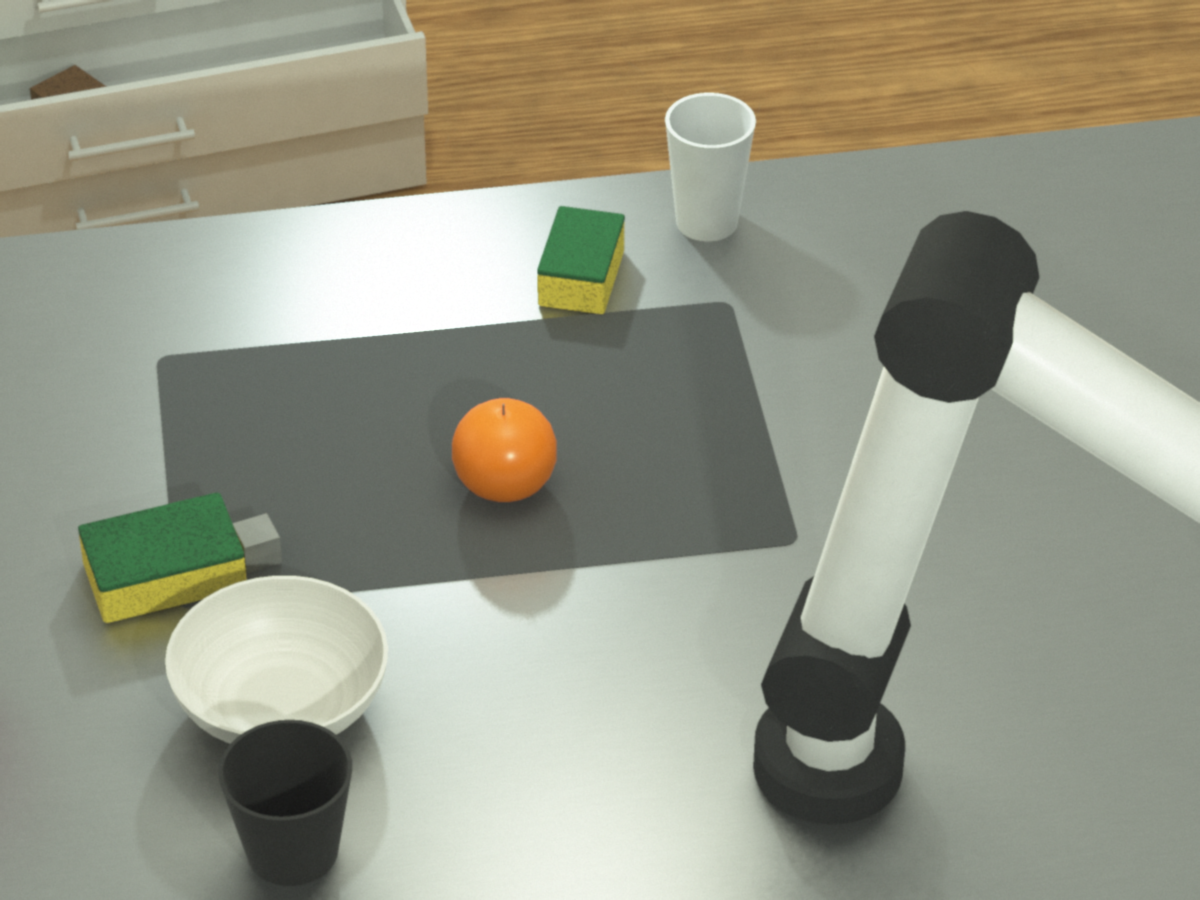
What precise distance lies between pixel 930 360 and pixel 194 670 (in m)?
0.658

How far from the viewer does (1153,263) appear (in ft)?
9.025

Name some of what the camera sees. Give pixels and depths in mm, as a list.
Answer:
- bowl [276, 656]: 2409 mm

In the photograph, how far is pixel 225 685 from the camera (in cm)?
238.7

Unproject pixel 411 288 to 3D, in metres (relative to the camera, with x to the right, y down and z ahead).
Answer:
(-0.155, -0.133, 2.723)

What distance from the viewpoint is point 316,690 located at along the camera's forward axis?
2.386 metres

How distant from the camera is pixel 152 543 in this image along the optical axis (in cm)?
244.6

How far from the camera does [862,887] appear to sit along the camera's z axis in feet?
7.411

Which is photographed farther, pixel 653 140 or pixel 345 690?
pixel 653 140

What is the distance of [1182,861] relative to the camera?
89.66 inches

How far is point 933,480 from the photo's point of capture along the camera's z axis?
2.089 m

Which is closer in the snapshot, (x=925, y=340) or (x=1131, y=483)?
(x=925, y=340)

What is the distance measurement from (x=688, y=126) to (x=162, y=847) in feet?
2.664

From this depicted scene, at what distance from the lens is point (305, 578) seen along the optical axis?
2.403m

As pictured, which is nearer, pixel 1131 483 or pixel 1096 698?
pixel 1096 698

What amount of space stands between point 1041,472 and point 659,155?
1.445 m

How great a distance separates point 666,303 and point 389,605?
407 mm

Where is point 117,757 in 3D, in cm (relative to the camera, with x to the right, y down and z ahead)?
(-34.2, 21.8, 234.3)
